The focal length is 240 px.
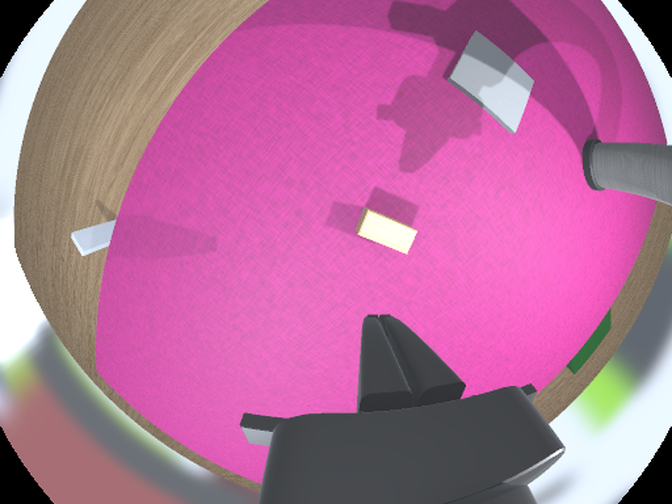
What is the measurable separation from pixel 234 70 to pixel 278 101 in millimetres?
79

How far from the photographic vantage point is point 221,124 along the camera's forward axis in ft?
0.731

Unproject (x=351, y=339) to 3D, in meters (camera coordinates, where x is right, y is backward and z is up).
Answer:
(0.020, -0.296, -0.115)

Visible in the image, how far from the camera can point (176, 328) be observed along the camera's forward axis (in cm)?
30.6

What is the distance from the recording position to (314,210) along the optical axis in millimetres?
250

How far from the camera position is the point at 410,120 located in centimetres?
21.9

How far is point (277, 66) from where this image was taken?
0.203 metres

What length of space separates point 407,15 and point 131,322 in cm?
65.1

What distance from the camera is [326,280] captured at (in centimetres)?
27.3

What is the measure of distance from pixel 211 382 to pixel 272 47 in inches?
20.33

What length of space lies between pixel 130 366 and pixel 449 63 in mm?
806

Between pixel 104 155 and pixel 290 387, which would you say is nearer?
pixel 290 387

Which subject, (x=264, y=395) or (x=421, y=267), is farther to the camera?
(x=264, y=395)

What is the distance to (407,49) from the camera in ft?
0.630

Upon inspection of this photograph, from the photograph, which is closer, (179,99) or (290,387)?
(179,99)

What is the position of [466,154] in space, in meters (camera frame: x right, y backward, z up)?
(0.150, -0.226, 0.113)

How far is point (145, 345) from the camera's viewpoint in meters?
0.326
